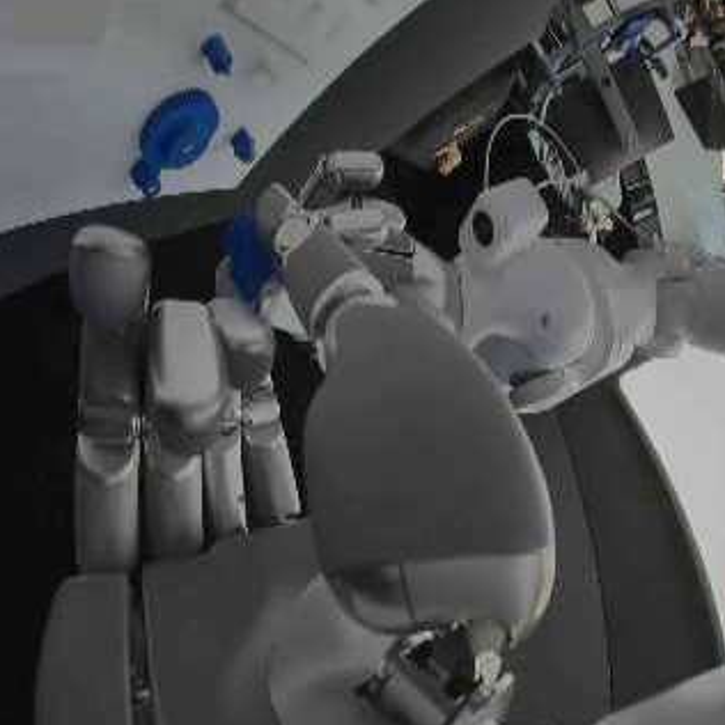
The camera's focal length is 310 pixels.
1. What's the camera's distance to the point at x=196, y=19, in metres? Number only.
0.106
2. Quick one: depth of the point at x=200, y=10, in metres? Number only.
0.102
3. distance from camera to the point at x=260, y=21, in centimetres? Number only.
13.1
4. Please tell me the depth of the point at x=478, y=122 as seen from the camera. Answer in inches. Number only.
58.6
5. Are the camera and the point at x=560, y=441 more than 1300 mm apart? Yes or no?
Yes
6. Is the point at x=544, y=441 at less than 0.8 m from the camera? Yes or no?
No
